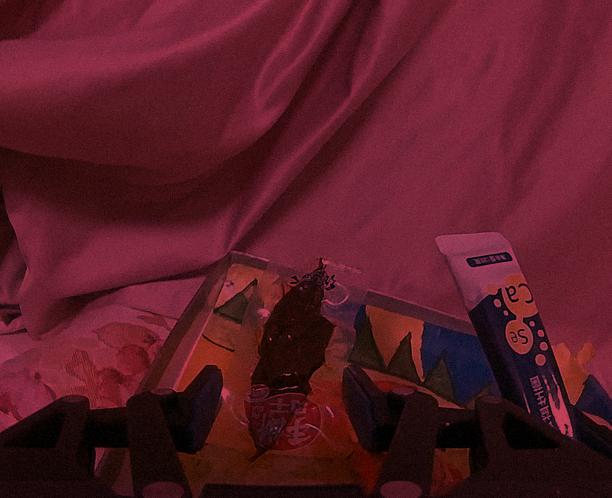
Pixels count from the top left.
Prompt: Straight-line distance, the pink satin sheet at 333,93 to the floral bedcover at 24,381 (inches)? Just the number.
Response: 11.3

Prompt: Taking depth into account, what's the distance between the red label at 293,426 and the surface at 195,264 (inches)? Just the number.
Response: 8.6

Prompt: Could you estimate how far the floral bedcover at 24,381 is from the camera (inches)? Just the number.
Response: 6.9

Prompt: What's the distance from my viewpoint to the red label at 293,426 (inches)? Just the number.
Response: 5.4

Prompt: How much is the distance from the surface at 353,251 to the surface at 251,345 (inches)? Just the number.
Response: 7.6

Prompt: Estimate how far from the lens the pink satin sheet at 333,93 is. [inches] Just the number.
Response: 11.6

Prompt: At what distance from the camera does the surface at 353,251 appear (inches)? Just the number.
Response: 16.9

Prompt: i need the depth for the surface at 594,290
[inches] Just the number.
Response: 17.0

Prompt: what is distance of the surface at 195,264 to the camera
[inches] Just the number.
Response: 13.0

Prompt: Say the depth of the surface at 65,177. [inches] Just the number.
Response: 9.2

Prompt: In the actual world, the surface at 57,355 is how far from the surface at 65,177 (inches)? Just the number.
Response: 4.6

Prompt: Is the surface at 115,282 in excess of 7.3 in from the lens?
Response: Yes.

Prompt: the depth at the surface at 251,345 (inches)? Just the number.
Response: 10.5

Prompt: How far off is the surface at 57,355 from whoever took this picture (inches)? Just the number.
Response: 7.9

